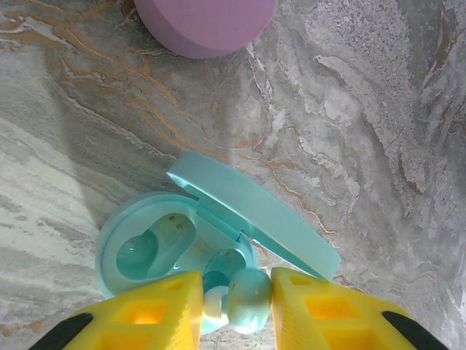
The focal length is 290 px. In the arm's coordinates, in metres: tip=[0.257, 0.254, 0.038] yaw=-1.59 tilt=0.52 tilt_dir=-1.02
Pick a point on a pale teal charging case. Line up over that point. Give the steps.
Pale teal charging case: pixel (161, 235)
Where the gripper would land: (237, 283)
Offset right in the image ≈ -0.022 m
Offset up in the image ≈ 0.017 m
Image right, in the arm's axes = (cos(yaw), sin(yaw)) = (cos(-1.59), sin(-1.59)) = (-0.019, -1.000)
Image up, in the arm's axes = (-sin(yaw), cos(yaw)) = (1.000, -0.019)
Move = offset right × image right + offset up × image up = -0.022 × (-0.019, -1.000) + 0.017 × (1.000, -0.019) = (0.017, 0.022) m
Goal = tip + move = (0.257, 0.254) + (0.017, 0.022) = (0.274, 0.276) m
Length of the move = √(0.017² + 0.022²) = 0.028 m
Lined up already (within 0.02 m)? 0.028 ≥ 0.02, so no
